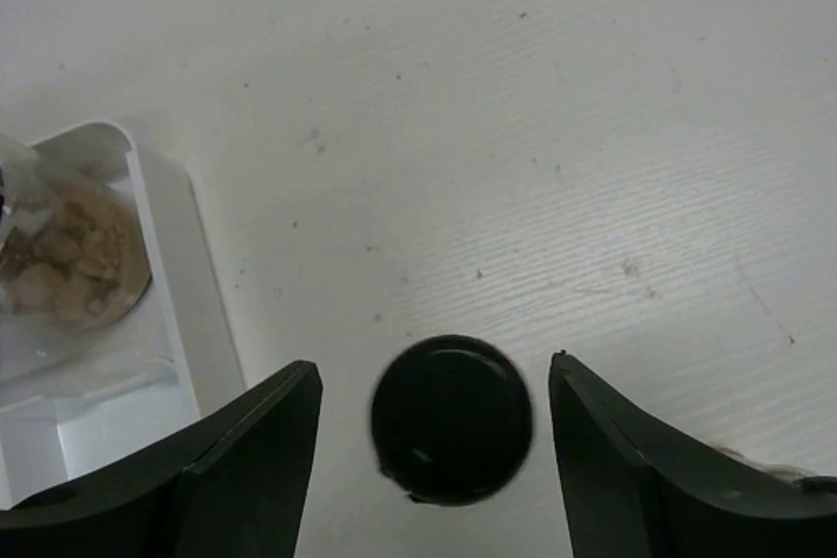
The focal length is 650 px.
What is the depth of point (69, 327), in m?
0.26
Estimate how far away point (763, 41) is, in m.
0.27
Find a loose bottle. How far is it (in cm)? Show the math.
Pixel: (452, 417)
Edge pixels: (451, 335), (451, 506)
Size in pixels = 506 − 335 = 171 px
Actual size ≈ 3.9 cm
Depth = focal length × actual size / size in pixels = 650 × 3.9 / 171 = 14.8 cm
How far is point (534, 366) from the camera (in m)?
0.26
